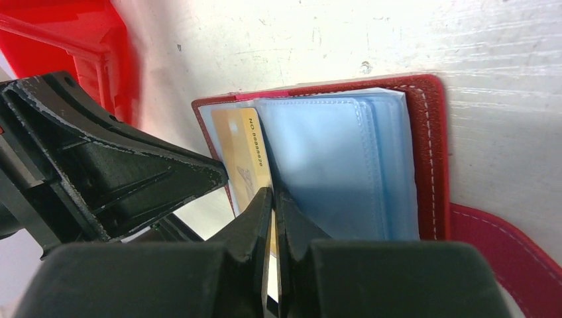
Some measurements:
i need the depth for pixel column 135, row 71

26.6 cm

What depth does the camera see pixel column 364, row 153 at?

9.7 cm

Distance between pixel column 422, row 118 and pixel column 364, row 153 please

2.1 cm

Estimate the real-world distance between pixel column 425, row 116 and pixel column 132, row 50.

24.9 cm

